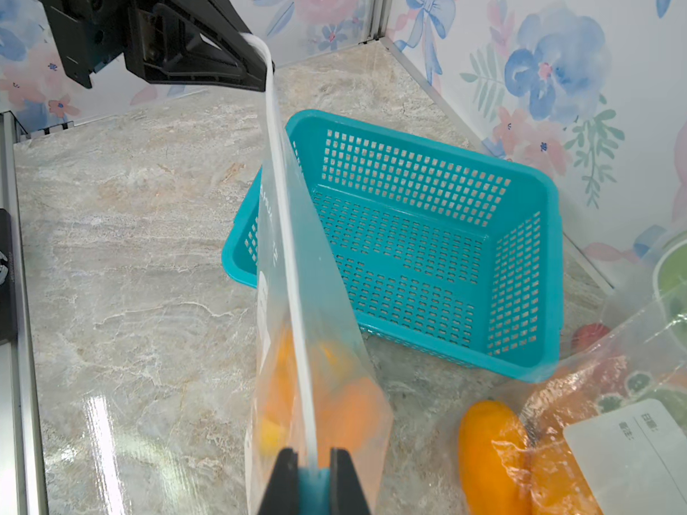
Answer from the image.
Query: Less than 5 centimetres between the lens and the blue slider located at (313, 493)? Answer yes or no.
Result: no
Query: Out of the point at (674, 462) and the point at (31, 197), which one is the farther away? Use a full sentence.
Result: Of the point at (674, 462) and the point at (31, 197), the camera is farther from the point at (31, 197).
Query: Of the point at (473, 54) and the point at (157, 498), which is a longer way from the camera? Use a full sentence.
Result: Measured from the camera, the farther of the point at (473, 54) and the point at (157, 498) is the point at (473, 54).
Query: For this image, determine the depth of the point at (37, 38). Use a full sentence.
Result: The distance between the lens and the point at (37, 38) is 56.0 centimetres.
